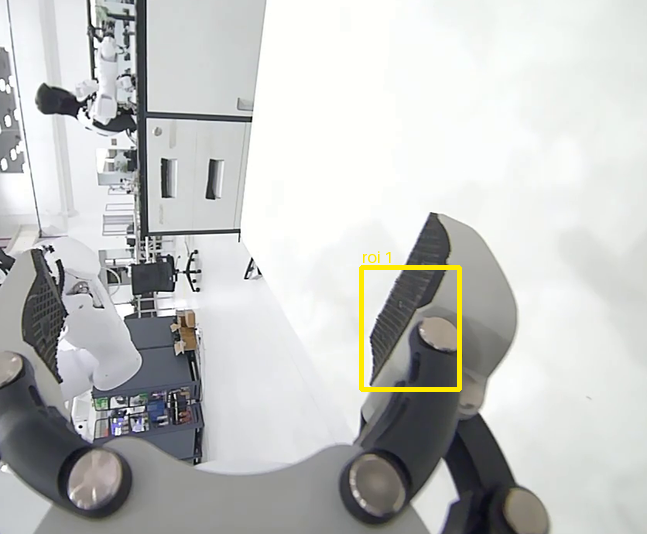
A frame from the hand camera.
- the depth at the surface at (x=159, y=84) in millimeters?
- 784 millimetres.
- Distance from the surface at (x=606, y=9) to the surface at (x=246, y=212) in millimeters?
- 642 millimetres.
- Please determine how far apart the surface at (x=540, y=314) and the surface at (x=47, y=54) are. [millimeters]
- 7247 millimetres.
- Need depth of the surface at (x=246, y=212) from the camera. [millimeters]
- 758 millimetres.
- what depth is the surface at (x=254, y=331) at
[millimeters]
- 2944 millimetres.
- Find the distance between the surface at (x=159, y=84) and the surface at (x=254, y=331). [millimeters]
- 2369 millimetres.
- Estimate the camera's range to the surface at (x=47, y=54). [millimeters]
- 4813 millimetres.
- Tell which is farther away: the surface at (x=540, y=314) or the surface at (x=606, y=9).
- The surface at (x=540, y=314).
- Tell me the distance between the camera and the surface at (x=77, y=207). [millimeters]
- 5579 millimetres.
